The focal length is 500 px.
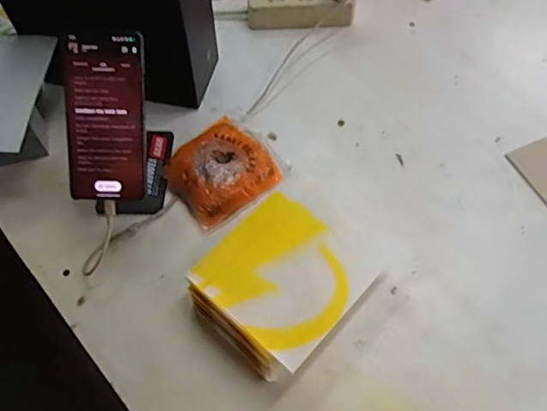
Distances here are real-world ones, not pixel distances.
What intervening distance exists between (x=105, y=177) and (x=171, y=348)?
19.0 cm

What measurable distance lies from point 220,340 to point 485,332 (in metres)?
0.274

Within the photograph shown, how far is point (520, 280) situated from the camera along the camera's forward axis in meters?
0.548

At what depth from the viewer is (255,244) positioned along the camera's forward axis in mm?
504

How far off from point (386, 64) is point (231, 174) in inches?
11.49

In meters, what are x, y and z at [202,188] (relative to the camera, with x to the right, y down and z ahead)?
(-0.082, -0.019, 0.578)

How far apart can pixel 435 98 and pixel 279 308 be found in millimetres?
383

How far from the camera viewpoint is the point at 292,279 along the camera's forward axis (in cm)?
48.9

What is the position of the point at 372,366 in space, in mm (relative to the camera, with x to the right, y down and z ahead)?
(100, 163, 504)

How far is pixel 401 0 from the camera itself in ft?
2.560

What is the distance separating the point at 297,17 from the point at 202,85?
18.2cm

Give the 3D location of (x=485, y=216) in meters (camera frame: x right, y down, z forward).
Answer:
(0.252, 0.013, 0.593)

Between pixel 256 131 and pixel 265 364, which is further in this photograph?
pixel 256 131

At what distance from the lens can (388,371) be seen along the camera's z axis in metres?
0.502

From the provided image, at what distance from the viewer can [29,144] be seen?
65.3cm

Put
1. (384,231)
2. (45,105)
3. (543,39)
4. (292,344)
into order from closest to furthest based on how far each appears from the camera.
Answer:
(292,344) → (384,231) → (45,105) → (543,39)

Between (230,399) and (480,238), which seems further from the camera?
(480,238)

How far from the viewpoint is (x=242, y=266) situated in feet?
1.615

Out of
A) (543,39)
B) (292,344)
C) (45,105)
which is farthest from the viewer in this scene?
(543,39)

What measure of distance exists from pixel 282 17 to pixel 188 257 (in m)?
0.386

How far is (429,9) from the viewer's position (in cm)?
77.3

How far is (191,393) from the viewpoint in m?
0.497

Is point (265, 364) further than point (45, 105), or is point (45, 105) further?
point (45, 105)
